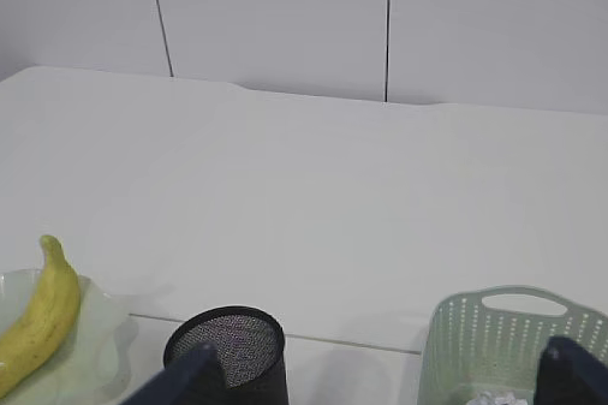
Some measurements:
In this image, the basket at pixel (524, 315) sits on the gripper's right.
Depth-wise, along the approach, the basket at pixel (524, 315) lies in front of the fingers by 315 millimetres.
